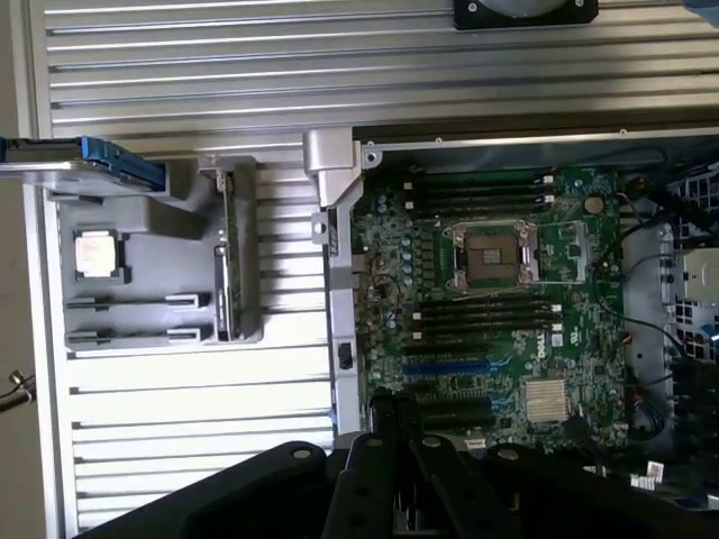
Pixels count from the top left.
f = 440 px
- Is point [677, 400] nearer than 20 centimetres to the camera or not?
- No
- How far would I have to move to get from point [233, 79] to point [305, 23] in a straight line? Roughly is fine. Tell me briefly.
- I get 10 centimetres.
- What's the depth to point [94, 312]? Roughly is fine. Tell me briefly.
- The camera is 48 centimetres from point [94, 312].
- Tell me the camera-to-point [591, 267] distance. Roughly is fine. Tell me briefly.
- I'd estimate 47 centimetres.
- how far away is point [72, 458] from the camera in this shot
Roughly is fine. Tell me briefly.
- About 49 centimetres.
